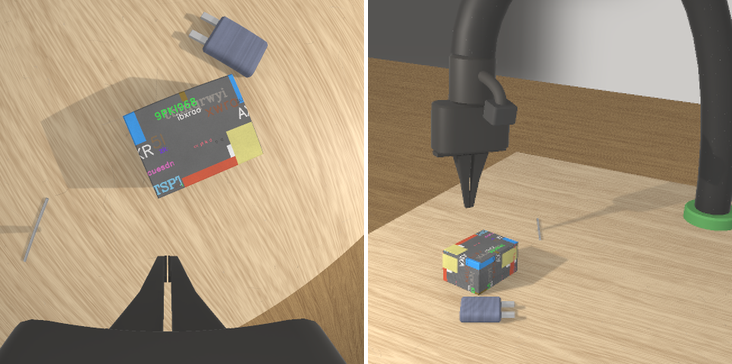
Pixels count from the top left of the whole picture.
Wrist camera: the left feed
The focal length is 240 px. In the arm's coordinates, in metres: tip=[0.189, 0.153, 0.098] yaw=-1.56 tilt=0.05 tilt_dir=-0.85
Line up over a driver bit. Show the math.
Driver bit: at (35, 228)
Spot straight below the gripper: (164, 224)
Offset right in the image ~ -0.119 m
Offset up in the image ~ -0.006 m
Image right, in the arm's axes = (cos(yaw), sin(yaw)) = (cos(-1.56), sin(-1.56)) = (0.011, -1.000)
Image up, in the arm's axes = (-sin(yaw), cos(yaw)) = (1.000, 0.011)
Move = offset right * image right + offset up * image up = -0.119 * (0.011, -1.000) + (-0.006) * (1.000, 0.011) = (-0.007, 0.119) m
New position = tip + move = (0.189, 0.153) + (-0.007, 0.119) = (0.182, 0.272) m
Length of the move = sqrt((-0.007)**2 + 0.119**2) = 0.119 m
Lined up already (within 0.02 m)? 0.119 >= 0.02, so no
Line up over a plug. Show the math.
Plug: at (232, 44)
Spot straight below the gripper: (164, 224)
Offset right in the image ~ 0.056 m
Offset up in the image ~ 0.150 m
Image right, in the arm's axes = (cos(yaw), sin(yaw)) = (cos(-1.56), sin(-1.56)) = (0.011, -1.000)
Image up, in the arm's axes = (-sin(yaw), cos(yaw)) = (1.000, 0.011)
Move = offset right * image right + offset up * image up = 0.056 * (0.011, -1.000) + 0.150 * (1.000, 0.011) = (0.151, -0.054) m
New position = tip + move = (0.189, 0.153) + (0.151, -0.054) = (0.340, 0.099) m
Length of the move = sqrt(0.151**2 + (-0.054)**2) = 0.160 m
Lined up already (within 0.02 m)? 0.160 >= 0.02, so no
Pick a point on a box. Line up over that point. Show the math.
Box: at (193, 135)
Spot straight below the gripper: (164, 224)
Offset right in the image ~ 0.018 m
Offset up in the image ~ 0.074 m
Image right, in the arm's axes = (cos(yaw), sin(yaw)) = (cos(-1.56), sin(-1.56)) = (0.011, -1.000)
Image up, in the arm's axes = (-sin(yaw), cos(yaw)) = (1.000, 0.011)
Move = offset right * image right + offset up * image up = 0.018 * (0.011, -1.000) + 0.074 * (1.000, 0.011) = (0.074, -0.017) m
New position = tip + move = (0.189, 0.153) + (0.074, -0.017) = (0.263, 0.136) m
Length of the move = sqrt(0.074**2 + (-0.017)**2) = 0.076 m
Lined up already (within 0.02 m)? 0.076 >= 0.02, so no
